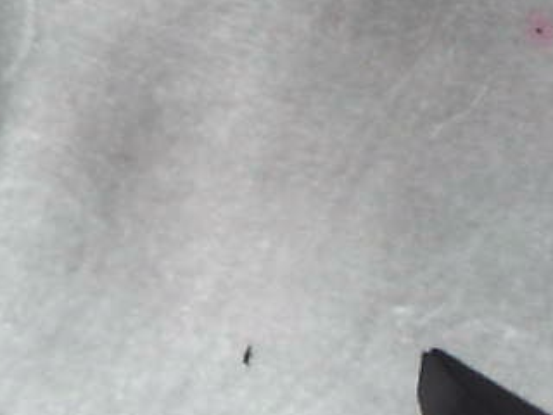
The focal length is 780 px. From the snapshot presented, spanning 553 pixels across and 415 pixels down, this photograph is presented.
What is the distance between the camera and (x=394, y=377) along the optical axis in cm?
24.1

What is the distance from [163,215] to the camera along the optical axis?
220mm

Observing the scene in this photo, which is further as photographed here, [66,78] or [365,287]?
[365,287]

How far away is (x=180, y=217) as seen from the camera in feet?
0.726

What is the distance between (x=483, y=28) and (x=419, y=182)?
50 millimetres

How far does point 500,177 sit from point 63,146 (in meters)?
0.131

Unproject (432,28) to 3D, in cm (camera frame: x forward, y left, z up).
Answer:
(23.8, -4.6, 5.3)

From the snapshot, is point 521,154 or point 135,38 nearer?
point 135,38

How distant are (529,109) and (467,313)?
6.5 centimetres

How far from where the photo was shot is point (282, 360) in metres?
0.232

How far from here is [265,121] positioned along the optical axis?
226 mm

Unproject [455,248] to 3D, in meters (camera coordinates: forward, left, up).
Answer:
(0.244, -0.053, -0.012)

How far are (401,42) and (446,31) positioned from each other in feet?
0.047

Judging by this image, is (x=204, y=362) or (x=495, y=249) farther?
(x=495, y=249)

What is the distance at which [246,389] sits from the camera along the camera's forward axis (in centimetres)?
22.9

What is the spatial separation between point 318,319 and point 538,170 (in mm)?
82

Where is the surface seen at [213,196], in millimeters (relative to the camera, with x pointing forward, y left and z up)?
(223, 18, 3)

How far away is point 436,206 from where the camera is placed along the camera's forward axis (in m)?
0.242

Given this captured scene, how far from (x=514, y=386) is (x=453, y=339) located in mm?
25

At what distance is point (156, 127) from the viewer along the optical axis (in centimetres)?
21.8

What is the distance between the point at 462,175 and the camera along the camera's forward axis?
0.243 m
